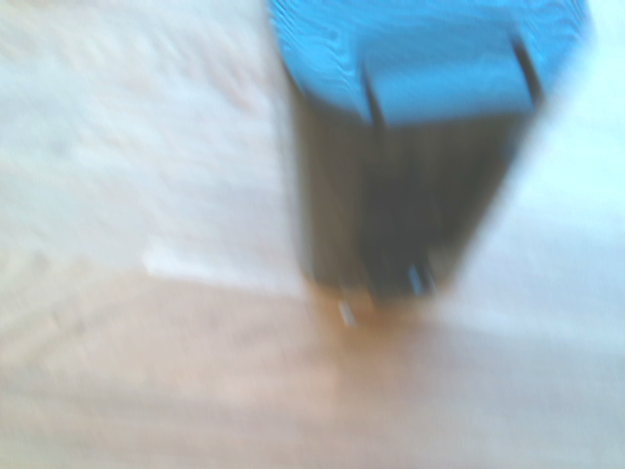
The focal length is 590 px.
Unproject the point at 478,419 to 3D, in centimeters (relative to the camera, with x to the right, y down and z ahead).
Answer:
(6.7, 7.8, 24.5)

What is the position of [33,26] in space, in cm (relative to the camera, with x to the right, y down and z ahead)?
(-14.2, -10.3, 30.3)

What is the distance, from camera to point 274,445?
242 mm

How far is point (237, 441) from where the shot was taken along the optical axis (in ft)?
0.797

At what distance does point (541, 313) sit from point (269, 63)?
174mm

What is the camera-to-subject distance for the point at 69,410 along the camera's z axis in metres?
0.247

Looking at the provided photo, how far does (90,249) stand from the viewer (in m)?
0.268

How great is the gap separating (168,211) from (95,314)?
0.055 m

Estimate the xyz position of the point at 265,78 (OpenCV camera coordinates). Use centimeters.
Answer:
(-2.4, -7.5, 29.4)

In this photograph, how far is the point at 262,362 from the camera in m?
0.252

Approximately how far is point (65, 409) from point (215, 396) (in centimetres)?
6.2

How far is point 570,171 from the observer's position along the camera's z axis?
27.9cm

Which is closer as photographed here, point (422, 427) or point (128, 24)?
point (422, 427)

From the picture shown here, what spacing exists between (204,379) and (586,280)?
6.74 inches

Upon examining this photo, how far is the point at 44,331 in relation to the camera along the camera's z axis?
257 mm

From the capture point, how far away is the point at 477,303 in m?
0.260

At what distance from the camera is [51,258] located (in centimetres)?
26.7

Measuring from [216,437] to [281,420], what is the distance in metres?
0.027

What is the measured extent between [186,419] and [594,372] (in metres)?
0.171
